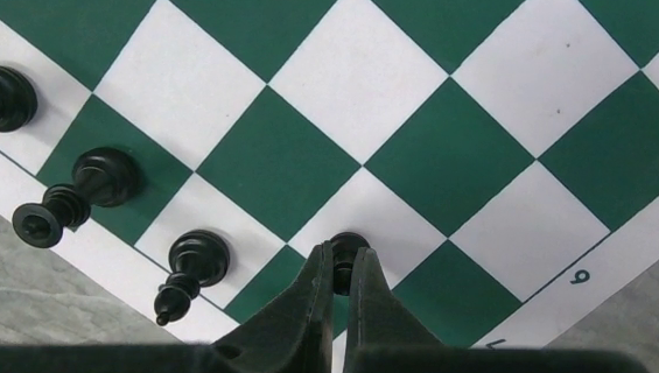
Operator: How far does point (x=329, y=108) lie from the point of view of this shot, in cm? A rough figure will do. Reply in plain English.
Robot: Relative to the camera, point (x=329, y=108) sits at a depth of 15 centimetres.
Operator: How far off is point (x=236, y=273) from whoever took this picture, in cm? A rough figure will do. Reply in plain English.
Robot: The distance between the lens and point (x=236, y=273) is 17 centimetres.
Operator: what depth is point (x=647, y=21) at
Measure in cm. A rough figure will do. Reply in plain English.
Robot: Point (x=647, y=21) lies at roughly 13 centimetres from the camera.
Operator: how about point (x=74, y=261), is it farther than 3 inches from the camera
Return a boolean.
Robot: true
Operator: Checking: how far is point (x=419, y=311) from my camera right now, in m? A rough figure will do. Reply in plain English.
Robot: Point (x=419, y=311) lies at roughly 0.17 metres from the camera.
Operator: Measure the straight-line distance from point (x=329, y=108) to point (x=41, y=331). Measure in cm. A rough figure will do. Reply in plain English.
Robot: The 3D distance between point (x=329, y=108) and point (x=41, y=331) comes to 14 centimetres.
